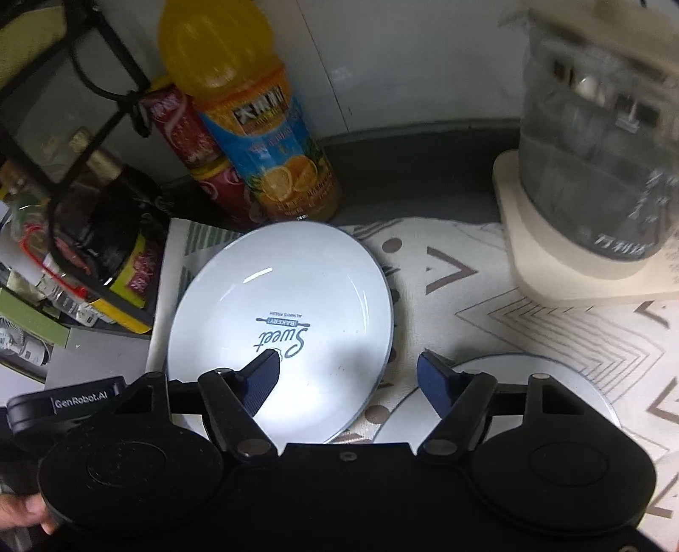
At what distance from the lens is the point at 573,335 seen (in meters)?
0.19

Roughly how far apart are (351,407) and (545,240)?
7.36 inches

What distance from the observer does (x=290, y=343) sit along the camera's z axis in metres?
0.26

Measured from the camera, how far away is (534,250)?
213 mm

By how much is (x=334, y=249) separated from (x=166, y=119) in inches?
7.90

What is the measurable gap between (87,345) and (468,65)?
61.4 centimetres

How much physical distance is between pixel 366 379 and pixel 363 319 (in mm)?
46

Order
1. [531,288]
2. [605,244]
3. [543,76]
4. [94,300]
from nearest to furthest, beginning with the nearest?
[543,76]
[605,244]
[531,288]
[94,300]

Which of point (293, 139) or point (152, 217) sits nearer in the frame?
point (293, 139)

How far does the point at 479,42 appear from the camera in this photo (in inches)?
7.96

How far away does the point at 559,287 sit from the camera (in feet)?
0.64

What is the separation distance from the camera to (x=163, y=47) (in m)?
0.15

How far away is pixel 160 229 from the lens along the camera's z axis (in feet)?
0.97

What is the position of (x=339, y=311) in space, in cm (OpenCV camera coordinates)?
(-0.7, 2.6, 25.4)

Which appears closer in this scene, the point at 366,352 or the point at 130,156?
the point at 366,352

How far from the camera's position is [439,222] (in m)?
0.27

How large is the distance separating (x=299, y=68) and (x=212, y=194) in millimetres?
157

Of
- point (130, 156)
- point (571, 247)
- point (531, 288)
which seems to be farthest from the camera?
point (130, 156)

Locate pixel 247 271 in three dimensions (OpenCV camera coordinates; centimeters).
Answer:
(-9.5, -0.8, 28.8)

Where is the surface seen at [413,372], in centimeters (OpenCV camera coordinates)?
(4.8, 6.8, 22.1)

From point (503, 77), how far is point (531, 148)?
0.384 feet

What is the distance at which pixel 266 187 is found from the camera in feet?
0.87

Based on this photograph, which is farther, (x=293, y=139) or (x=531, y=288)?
(x=293, y=139)
